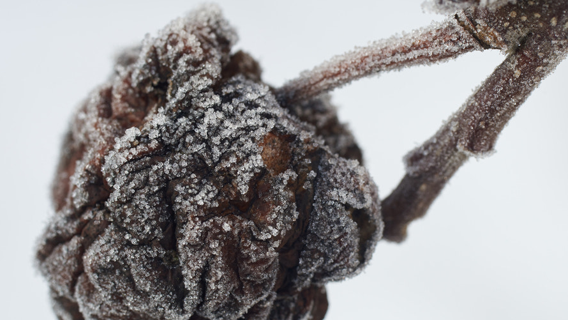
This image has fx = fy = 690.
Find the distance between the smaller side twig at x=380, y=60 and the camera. It's about 6.9 centimetres away.
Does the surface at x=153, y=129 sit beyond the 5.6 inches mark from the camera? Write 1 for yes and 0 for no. 0
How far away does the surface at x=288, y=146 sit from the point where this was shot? It's 7.0 centimetres away.
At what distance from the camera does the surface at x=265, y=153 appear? Close to 6.8 centimetres.
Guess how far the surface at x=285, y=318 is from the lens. Its depth is about 7.7 centimetres.
